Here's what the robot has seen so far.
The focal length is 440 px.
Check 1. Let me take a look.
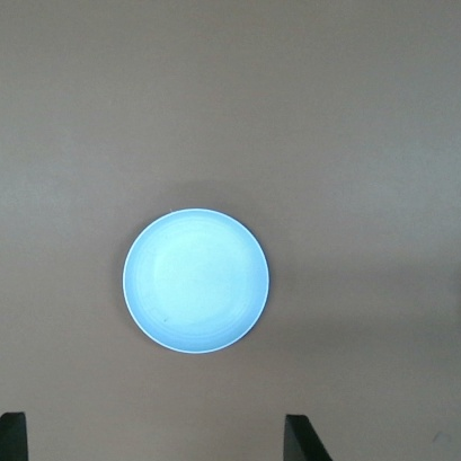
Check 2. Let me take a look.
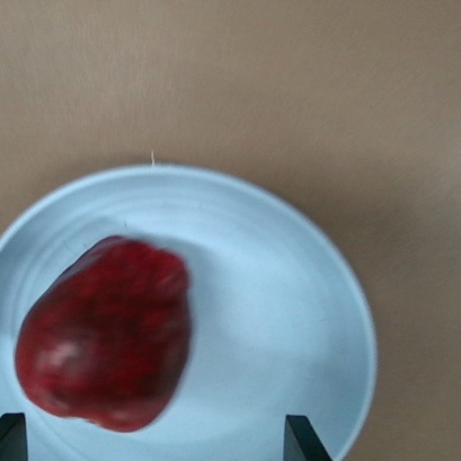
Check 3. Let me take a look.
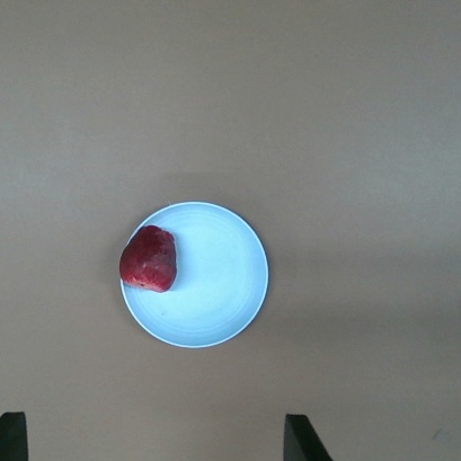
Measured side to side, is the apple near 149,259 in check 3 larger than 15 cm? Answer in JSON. {"result": false}
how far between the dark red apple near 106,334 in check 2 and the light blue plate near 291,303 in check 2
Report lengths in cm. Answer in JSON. {"result_cm": 9.4}
